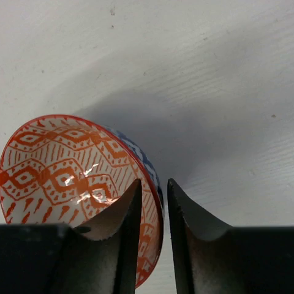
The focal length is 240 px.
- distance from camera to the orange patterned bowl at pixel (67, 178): 0.185 metres
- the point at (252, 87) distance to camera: 0.145 metres
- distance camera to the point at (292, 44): 0.132 metres
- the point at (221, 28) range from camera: 0.141 metres
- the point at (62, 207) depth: 0.184 metres
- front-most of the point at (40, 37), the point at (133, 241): The point at (133, 241)
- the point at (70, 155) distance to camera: 0.179 metres
